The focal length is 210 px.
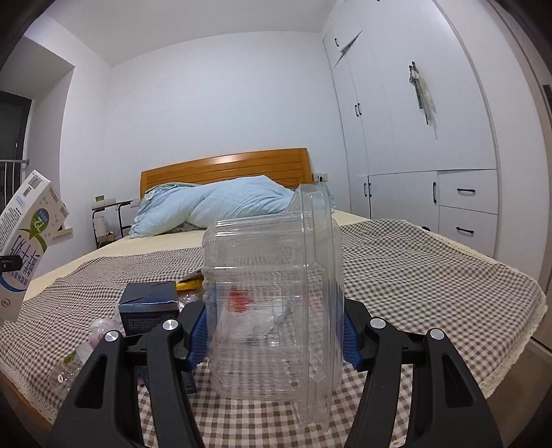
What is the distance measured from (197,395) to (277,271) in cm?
17.7

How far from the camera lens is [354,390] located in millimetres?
145

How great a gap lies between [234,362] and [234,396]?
0.021 m

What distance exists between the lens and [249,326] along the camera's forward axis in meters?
0.086

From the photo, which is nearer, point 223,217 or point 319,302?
point 319,302

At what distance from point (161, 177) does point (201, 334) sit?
6.976ft

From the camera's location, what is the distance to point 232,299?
0.294 feet

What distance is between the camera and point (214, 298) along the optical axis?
9.1 centimetres

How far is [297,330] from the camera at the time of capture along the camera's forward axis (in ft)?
0.274

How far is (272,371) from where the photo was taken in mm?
82

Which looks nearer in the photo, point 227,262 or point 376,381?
point 376,381

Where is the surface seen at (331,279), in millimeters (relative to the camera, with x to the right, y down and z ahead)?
(24, 19, 85)

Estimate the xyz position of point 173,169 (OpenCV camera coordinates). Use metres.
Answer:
(-0.990, -0.626, 1.826)

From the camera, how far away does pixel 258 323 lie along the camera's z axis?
86mm

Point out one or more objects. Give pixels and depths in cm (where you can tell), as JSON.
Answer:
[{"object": "yellow wrapper", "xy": [190, 284]}, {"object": "wooden headboard", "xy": [224, 169], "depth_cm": 189.1}, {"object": "clear plastic clamshell box", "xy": [273, 303]}, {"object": "blue quilt", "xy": [224, 210]}, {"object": "crumpled plastic bottle", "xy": [76, 358]}]

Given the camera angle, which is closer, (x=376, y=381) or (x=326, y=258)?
(x=376, y=381)

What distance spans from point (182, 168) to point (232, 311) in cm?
206.2

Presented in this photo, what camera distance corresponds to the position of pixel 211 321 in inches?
3.50
